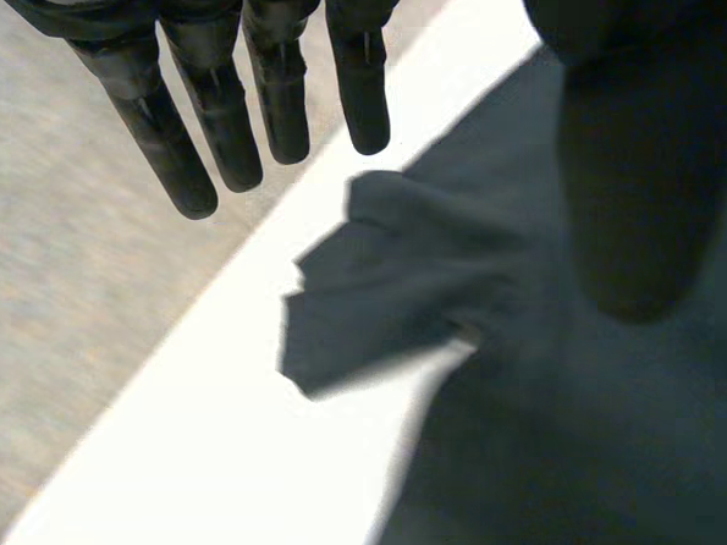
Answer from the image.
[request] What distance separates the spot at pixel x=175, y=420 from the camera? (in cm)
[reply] It's about 56.0 cm away.
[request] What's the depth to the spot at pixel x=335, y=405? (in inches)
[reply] Its depth is about 17.3 in.
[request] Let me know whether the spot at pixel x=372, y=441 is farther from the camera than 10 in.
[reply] yes
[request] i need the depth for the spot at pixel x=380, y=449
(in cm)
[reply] Looks like 38.7 cm.
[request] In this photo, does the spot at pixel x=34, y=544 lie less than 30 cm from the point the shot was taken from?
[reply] no
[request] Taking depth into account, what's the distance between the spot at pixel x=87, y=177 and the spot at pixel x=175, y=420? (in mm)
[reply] Straight line: 339 mm.
